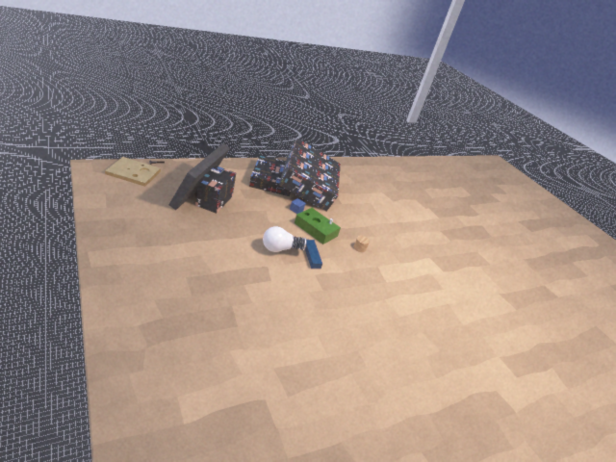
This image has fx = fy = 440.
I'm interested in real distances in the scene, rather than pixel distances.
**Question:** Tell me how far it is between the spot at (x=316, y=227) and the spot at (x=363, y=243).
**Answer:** 9.9 cm

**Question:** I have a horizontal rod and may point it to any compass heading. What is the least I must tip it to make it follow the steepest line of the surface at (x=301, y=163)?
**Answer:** 17°

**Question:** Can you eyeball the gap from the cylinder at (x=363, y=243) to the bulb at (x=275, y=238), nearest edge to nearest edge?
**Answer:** 11.2 cm

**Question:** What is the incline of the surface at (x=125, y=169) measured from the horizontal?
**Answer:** 0°

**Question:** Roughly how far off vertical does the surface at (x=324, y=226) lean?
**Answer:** 87°

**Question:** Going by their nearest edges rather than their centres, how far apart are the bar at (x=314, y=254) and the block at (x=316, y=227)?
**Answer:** 1.9 cm

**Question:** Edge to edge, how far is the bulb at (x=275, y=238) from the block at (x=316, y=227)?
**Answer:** 4.9 cm

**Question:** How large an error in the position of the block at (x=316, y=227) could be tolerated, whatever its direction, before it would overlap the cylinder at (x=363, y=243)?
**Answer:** 3.9 cm

